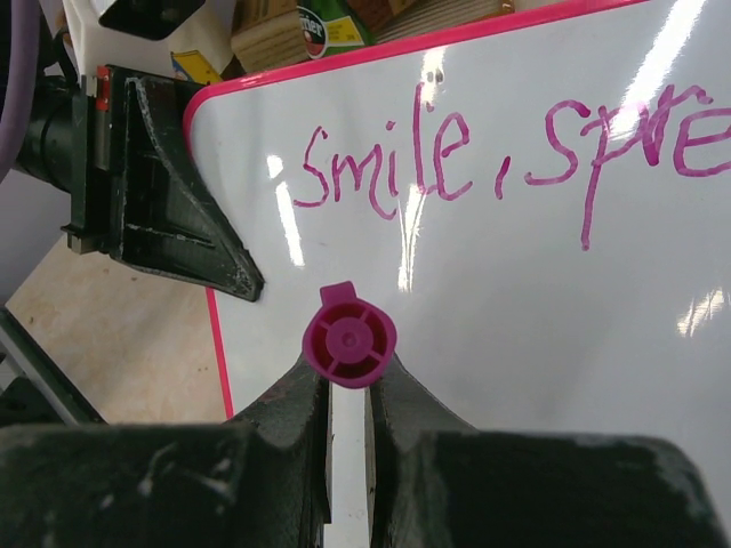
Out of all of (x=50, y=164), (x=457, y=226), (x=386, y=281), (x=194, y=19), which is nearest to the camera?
(x=457, y=226)

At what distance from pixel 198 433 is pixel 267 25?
594 mm

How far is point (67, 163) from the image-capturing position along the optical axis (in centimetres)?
24.0

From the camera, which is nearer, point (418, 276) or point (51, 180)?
point (418, 276)

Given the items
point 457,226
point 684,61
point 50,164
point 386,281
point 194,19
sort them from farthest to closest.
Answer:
point 194,19, point 50,164, point 386,281, point 457,226, point 684,61

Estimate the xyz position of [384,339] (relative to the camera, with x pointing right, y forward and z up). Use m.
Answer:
(0.004, 0.091, -0.013)

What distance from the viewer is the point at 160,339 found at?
45.4 cm

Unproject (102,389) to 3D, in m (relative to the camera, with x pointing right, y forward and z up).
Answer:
(-0.269, 0.452, -0.114)

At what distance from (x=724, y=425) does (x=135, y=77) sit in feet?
0.96

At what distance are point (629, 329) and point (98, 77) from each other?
0.26m

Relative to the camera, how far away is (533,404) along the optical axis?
19.5cm

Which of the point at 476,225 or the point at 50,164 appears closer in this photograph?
the point at 476,225

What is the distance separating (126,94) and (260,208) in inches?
3.34

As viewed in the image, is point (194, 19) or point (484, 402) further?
point (194, 19)

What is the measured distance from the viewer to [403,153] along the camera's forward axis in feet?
0.63

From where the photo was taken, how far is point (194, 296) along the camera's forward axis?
46.4 cm

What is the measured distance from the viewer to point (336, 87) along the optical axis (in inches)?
7.85

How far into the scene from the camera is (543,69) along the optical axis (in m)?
0.16

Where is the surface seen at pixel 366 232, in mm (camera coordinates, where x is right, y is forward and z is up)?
(0, 208, 21)

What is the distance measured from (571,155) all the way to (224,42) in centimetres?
54.6

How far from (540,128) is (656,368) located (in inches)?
4.00

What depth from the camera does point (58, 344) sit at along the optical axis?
20.24 inches

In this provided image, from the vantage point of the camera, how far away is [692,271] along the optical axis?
0.516ft
